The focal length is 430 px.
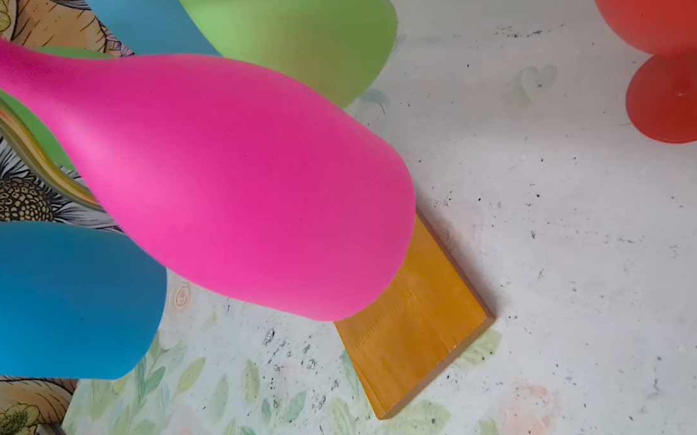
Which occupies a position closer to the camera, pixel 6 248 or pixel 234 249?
pixel 234 249

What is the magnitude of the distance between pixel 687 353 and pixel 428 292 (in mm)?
181

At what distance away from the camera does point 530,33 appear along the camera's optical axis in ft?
1.195

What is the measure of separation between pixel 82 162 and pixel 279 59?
0.300 feet

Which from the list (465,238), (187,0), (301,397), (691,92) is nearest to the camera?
(187,0)

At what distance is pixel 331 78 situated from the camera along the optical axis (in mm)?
203

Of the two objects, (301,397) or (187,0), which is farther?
(301,397)

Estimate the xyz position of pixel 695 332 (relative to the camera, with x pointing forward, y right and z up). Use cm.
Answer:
(22.9, 21.4, -6.6)

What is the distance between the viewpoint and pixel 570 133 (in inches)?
12.38

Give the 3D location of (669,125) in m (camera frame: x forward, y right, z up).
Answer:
(0.266, 0.228, 0.061)

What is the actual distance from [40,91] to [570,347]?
299 millimetres

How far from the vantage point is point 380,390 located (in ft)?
1.141

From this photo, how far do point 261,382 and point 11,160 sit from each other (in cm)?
45.4

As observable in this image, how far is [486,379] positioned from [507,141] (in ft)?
0.600

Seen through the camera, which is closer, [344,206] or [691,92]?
[344,206]

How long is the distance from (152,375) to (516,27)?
0.578m

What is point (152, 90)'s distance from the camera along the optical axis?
127 mm

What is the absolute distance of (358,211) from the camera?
0.512 ft

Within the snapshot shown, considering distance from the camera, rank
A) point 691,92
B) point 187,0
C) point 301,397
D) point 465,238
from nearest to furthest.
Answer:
point 187,0, point 691,92, point 465,238, point 301,397

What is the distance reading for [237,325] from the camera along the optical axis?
52.2cm

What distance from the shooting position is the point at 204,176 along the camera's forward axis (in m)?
0.131

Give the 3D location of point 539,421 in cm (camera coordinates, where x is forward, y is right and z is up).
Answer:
(27.8, 13.3, -13.2)

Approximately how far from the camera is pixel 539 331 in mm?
293
